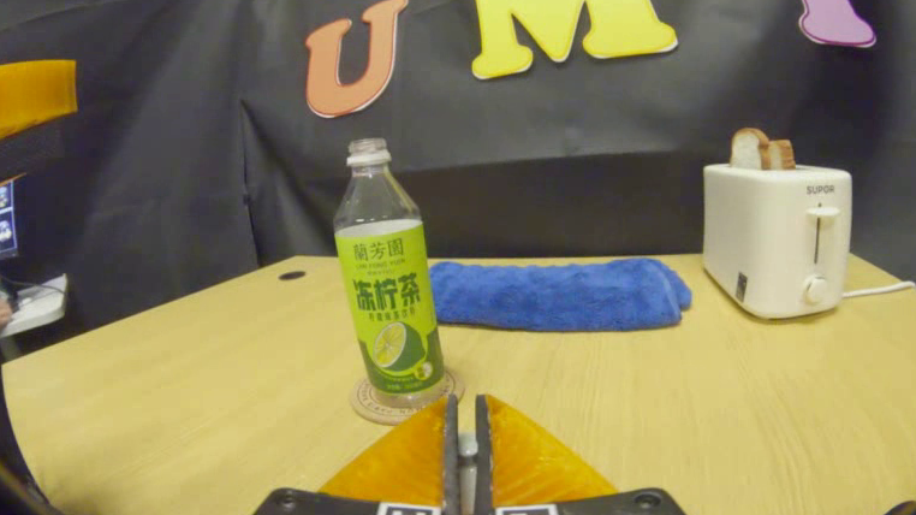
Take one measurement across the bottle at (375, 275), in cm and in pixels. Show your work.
Actual size: about 5.6 cm
Edge pixels: (344, 280), (428, 268)
Apparent size = sqrt((428 - 344)^2 + (280 - 268)^2) = 85 px
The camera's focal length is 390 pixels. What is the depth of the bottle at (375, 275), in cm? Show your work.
Depth = focal length * actual size / apparent size = 390 * 5.6 / 85 = 25.7 cm
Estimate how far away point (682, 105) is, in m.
0.461
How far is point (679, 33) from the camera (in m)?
0.433
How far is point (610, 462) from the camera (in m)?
0.173
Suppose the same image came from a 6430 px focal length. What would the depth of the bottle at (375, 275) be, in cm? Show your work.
Depth = focal length * actual size / apparent size = 6430 * 5.6 / 85 = 423.6 cm
